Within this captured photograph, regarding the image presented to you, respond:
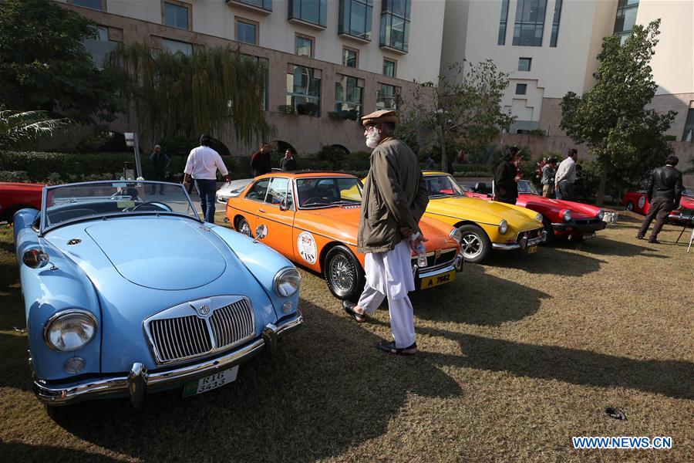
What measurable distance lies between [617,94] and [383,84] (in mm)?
20483

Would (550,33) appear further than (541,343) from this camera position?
Yes

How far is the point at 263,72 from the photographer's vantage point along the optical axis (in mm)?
19547

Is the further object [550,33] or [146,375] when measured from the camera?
[550,33]

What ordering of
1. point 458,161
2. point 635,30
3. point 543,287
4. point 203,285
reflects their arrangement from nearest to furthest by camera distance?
point 203,285
point 543,287
point 635,30
point 458,161

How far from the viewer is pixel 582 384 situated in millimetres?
3176

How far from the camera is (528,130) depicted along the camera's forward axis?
35.8m

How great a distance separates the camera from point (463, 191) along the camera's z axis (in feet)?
25.1

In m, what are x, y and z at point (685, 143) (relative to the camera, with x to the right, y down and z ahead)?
(25.45, -6.59, 28.44)

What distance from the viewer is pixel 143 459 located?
2.25m

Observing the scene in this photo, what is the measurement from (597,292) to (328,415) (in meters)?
4.67

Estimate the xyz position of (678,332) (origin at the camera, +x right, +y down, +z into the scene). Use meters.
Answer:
(3.73, 1.13, 4.25)

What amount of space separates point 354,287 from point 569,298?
306cm

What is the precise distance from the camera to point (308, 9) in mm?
25750

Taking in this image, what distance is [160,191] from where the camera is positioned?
4285 mm

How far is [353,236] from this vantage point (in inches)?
170

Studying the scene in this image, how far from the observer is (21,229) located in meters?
3.96

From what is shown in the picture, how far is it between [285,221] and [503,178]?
15.9 ft

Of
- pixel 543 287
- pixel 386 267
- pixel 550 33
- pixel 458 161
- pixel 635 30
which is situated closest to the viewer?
pixel 386 267

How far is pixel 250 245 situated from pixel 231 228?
3.87 m

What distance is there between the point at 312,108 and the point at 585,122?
1750 centimetres

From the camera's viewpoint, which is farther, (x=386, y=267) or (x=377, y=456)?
(x=386, y=267)

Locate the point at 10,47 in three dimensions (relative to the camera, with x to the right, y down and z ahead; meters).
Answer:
(-12.21, -6.67, 13.70)
